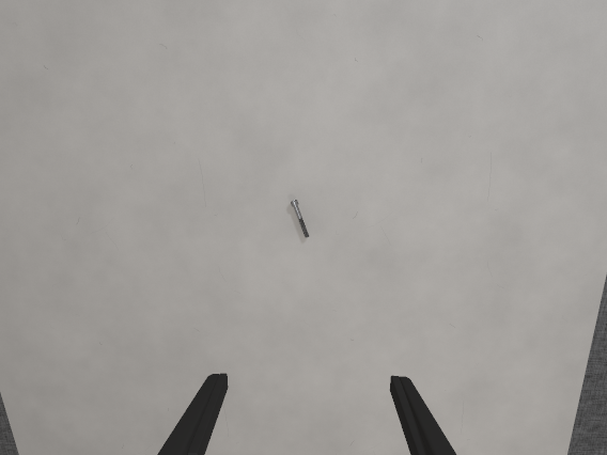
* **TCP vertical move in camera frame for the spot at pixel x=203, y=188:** up
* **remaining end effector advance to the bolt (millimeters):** 239
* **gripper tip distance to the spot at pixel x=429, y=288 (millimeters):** 277
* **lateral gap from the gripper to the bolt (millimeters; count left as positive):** 9
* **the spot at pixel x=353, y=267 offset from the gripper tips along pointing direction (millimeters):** 244
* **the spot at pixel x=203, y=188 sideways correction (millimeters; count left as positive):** 90
